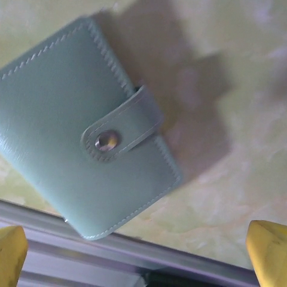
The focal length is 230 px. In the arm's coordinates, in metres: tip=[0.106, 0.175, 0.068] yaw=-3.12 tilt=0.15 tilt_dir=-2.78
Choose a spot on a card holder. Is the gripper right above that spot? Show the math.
Card holder: pixel (67, 137)
Spot straight below the gripper: (125, 184)
Gap right in the picture ≈ -0.027 m
Gap up in the picture ≈ 0.030 m
Picture right, in the arm's axes = (cos(yaw), sin(yaw)) = (cos(-3.12), sin(-3.12)) = (-1.000, -0.022)
Picture up, in the arm's axes = (-sin(yaw), cos(yaw)) = (0.022, -1.000)
Move = gap right × picture right + gap up × picture up = -0.027 × (-1.000, -0.022) + 0.030 × (0.022, -1.000) = (0.028, -0.029) m
New position = tip + move = (0.106, 0.175) + (0.028, -0.029) = (0.134, 0.146) m
Distance to move = √(0.028² + (-0.029)²) = 0.040 m
Lined up (within 0.02 m)? 0.040 ≥ 0.02, so no
